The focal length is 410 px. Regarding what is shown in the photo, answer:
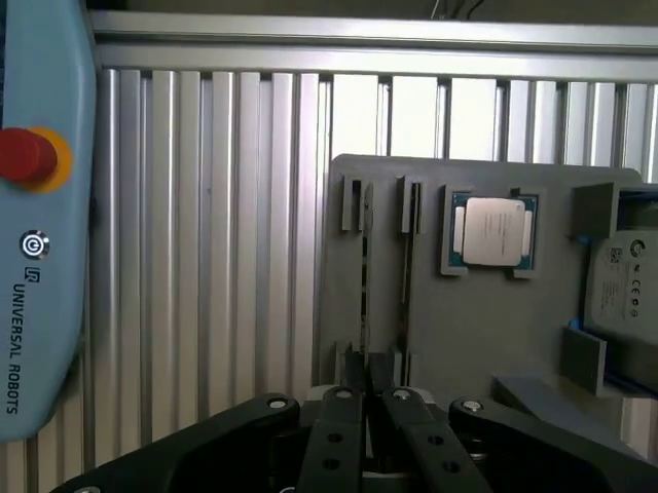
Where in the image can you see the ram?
[365,292]

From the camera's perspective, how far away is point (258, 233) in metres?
0.275

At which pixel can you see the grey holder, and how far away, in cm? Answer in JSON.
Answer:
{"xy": [463, 349], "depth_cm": 26.9}

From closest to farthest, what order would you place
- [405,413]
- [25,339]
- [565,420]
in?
1. [405,413]
2. [565,420]
3. [25,339]

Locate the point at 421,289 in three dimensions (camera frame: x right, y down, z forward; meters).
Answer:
(0.061, 0.025, 0.267)

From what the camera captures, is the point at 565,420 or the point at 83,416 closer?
the point at 565,420

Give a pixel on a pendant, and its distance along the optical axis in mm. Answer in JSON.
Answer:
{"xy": [41, 204], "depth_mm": 231}

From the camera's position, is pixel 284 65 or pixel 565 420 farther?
pixel 284 65

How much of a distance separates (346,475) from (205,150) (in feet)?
0.805

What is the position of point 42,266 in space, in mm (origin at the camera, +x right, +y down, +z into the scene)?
(-166, 9, 233)

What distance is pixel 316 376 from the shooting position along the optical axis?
27.8cm

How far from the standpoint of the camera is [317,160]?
10.76 inches

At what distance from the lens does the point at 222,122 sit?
0.272 meters

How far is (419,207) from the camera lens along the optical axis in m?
0.242

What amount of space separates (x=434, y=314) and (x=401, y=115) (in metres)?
0.135

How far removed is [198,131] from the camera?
27.4 centimetres

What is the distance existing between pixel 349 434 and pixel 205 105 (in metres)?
0.249

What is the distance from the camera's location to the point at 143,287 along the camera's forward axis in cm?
27.6

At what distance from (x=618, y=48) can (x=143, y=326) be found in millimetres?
374

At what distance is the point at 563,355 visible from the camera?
267mm
